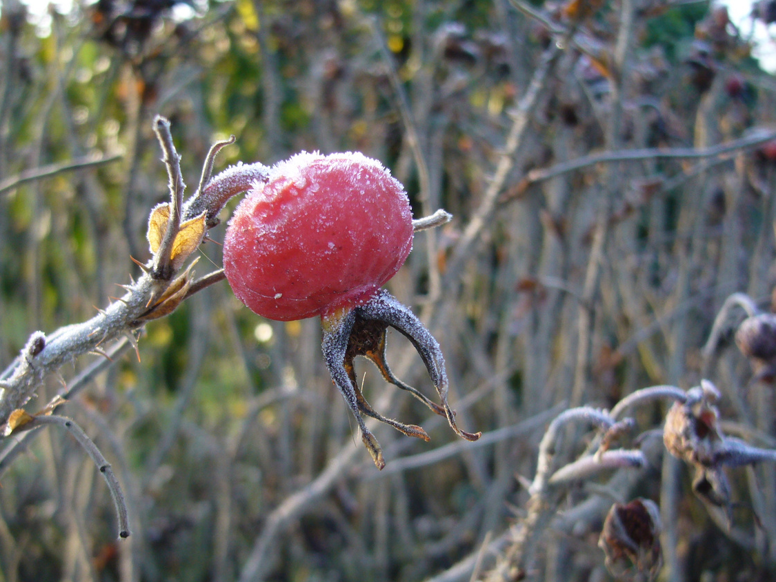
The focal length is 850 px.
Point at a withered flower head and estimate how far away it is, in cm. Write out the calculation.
Position in the image: (708, 444)
Edge pixels: (688, 392), (729, 516)
Size in the image = sqrt((729 - 688)^2 + (516 - 392)^2) = 131 px
Actual size: about 2.5 cm
Distance = focal length * actual size / size in the image = 850 * 2.5 / 131 = 16.2 cm
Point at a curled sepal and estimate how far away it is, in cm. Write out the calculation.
Position in the image: (372, 347)
Edge pixels: (349, 309), (428, 440)
Size in the image = sqrt((428 - 349)^2 + (440 - 309)^2) = 153 px
Actual size: about 2.3 cm
Distance = focal length * actual size / size in the image = 850 * 2.3 / 153 = 12.8 cm
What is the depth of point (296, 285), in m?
0.123
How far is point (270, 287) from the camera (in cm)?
12.3
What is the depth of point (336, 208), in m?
0.122
